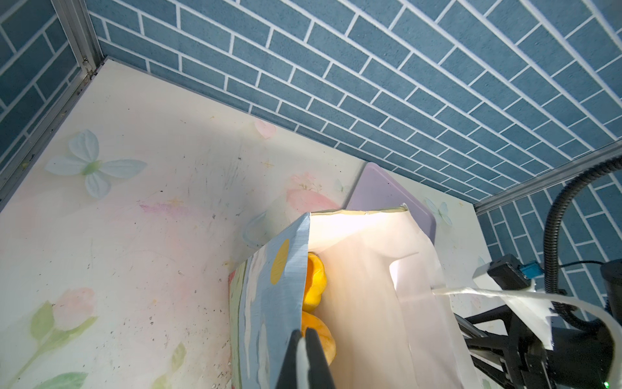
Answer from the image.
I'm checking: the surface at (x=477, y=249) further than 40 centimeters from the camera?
yes

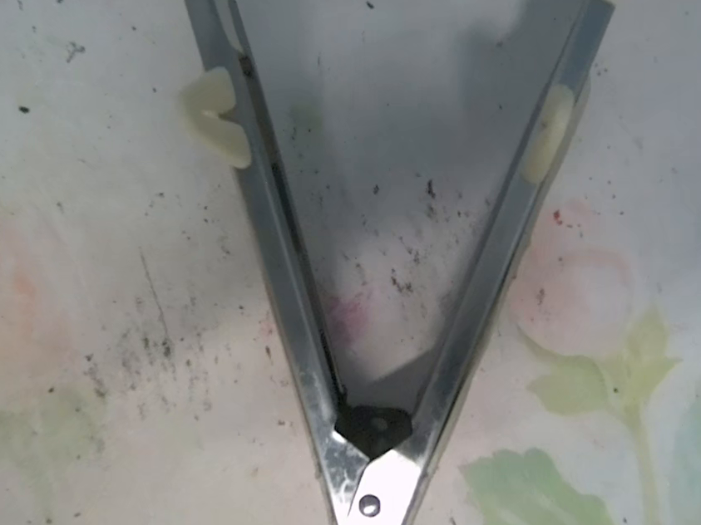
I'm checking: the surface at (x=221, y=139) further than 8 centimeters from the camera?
yes

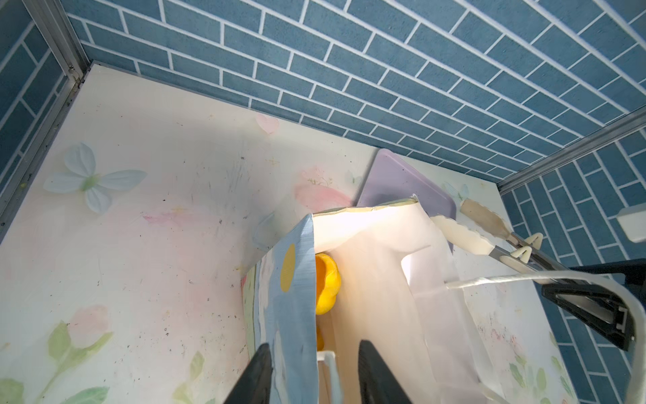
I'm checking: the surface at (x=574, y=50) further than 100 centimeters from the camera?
no

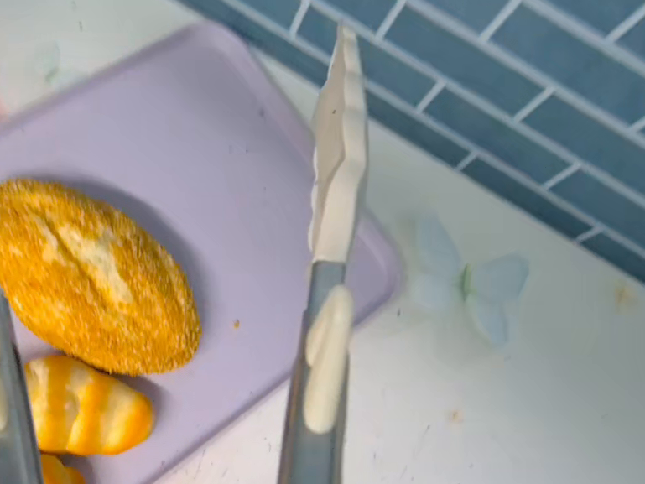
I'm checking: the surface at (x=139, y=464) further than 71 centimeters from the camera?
no

